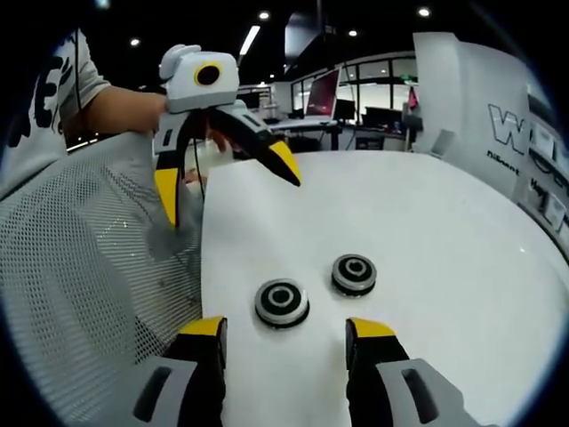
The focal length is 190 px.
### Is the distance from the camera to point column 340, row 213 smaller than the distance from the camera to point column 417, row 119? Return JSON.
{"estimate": true}

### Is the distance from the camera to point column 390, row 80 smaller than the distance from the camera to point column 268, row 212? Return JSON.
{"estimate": false}

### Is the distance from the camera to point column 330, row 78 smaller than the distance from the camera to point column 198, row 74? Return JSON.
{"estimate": false}

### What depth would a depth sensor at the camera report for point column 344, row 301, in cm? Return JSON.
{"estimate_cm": 15.1}

